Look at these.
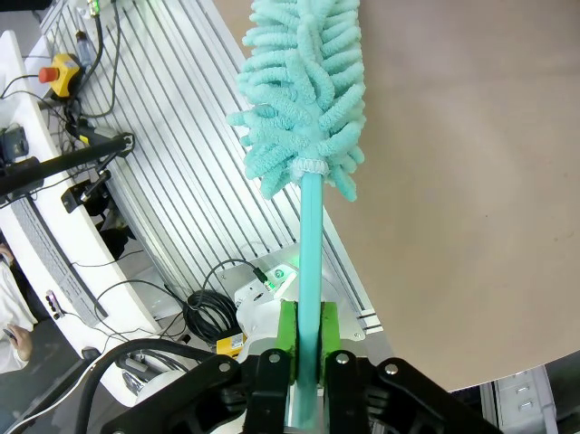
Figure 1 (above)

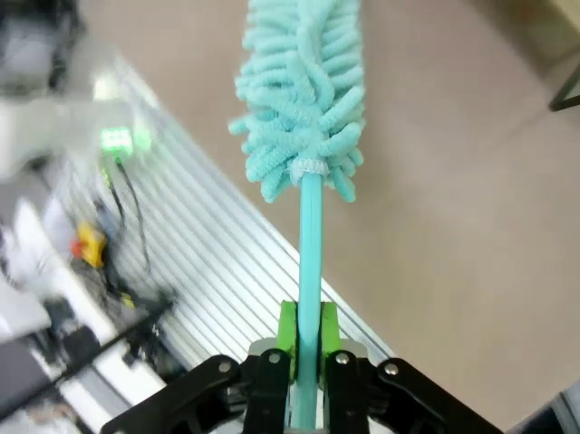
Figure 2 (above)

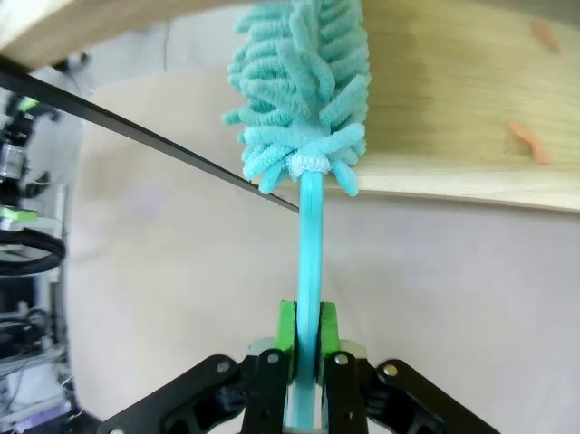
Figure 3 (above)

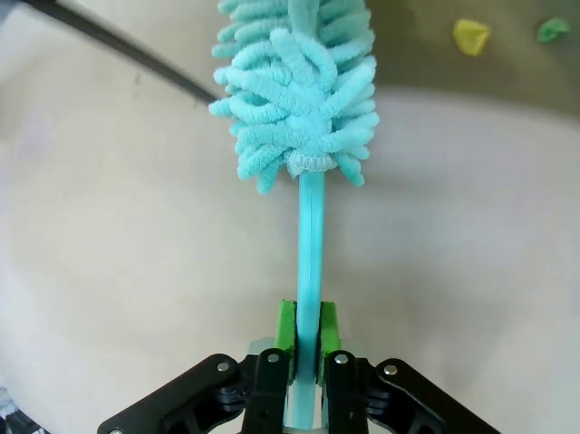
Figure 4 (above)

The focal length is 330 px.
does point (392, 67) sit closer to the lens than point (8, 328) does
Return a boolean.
true
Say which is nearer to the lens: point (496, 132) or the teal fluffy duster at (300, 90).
teal fluffy duster at (300, 90)
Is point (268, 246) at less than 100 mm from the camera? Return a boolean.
false
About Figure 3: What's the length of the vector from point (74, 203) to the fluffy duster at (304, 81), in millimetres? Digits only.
589
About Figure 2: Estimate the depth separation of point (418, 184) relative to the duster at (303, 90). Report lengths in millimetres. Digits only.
228
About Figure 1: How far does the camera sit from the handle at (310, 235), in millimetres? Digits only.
144
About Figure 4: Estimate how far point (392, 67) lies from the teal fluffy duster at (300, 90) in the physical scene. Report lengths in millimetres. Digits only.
85
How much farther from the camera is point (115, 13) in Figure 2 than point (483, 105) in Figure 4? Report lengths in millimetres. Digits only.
343
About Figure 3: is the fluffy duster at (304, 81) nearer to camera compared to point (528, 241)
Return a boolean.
true
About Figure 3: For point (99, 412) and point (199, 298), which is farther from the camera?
point (99, 412)
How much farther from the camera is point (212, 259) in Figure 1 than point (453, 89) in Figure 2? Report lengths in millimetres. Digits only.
377
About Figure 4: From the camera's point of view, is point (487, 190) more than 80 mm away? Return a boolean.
true
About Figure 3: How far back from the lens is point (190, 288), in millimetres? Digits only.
431
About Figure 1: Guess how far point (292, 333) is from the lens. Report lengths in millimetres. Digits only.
130
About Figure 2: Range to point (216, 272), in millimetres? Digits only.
681
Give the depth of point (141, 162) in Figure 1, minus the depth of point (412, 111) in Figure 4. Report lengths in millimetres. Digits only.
480
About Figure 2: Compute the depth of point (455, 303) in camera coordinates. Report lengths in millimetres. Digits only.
389
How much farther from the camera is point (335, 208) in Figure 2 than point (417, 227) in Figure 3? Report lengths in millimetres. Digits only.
103
